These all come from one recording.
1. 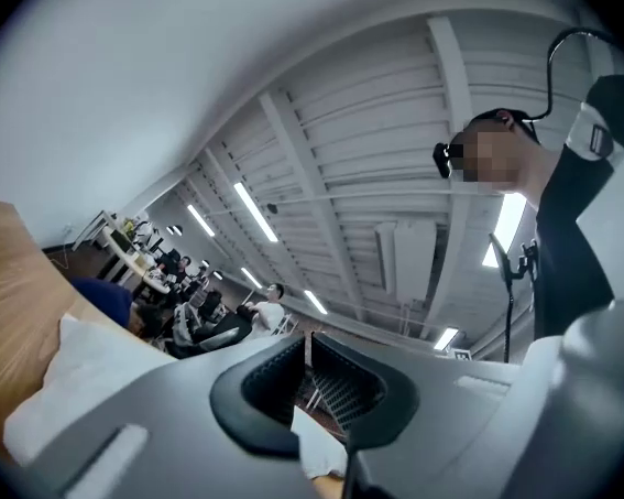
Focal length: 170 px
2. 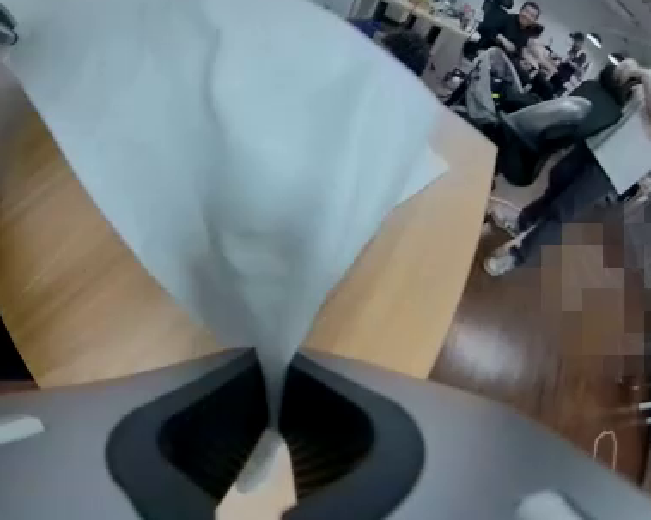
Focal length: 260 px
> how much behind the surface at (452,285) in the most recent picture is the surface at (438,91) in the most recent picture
About 2.13 m.
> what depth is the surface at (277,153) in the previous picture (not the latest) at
About 2.34 m.
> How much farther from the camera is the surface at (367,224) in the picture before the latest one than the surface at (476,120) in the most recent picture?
1.30 m.
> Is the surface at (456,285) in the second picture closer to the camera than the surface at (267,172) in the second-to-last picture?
Yes.
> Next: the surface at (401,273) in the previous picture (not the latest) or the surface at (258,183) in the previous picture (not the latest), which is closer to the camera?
The surface at (401,273) in the previous picture (not the latest).
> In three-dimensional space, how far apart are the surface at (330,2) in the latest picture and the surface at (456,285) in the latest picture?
About 2.94 m.
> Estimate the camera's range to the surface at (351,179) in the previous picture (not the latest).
About 2.10 m.
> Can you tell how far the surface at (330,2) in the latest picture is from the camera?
About 1.83 m.
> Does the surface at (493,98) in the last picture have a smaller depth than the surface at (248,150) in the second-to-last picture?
Yes.
